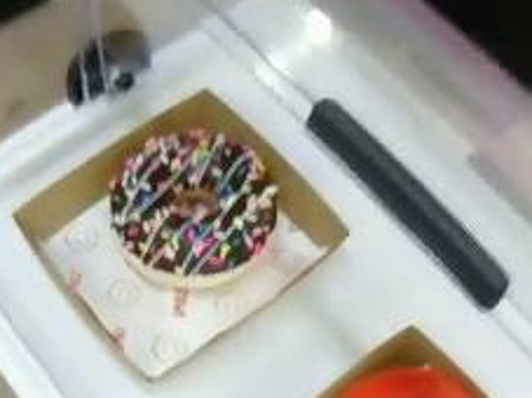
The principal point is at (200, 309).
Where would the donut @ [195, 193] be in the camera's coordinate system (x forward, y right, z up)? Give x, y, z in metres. 0.460, -0.003, 0.064
